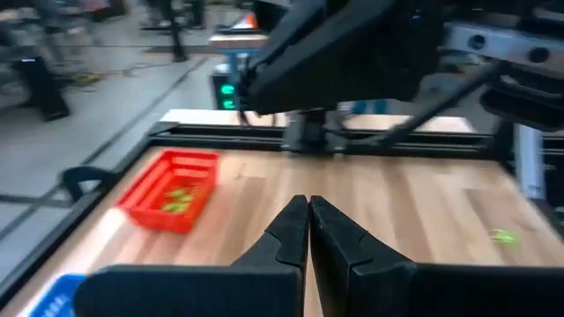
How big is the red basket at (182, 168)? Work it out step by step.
True size ≈ 15.9 cm
Opposite edges: (144, 226), (206, 152)
Size in pixels = sqrt((206 - 144)^2 + (226 - 152)^2) = 97 px
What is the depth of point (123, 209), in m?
0.412
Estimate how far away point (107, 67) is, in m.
3.899
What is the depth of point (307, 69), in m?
0.107
